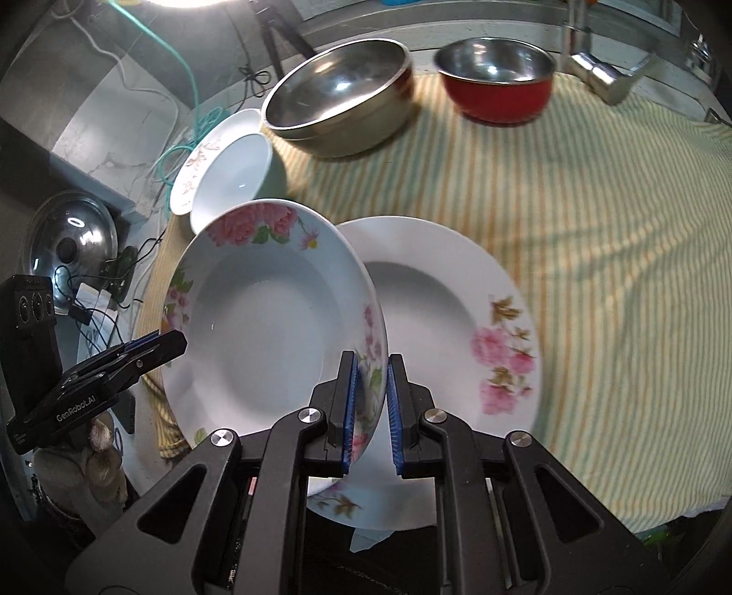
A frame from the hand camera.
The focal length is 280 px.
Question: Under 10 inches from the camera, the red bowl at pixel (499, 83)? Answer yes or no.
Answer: Yes

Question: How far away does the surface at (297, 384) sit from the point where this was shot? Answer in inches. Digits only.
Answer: 6.1

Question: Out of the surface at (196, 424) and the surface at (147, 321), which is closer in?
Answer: surface at (196, 424)

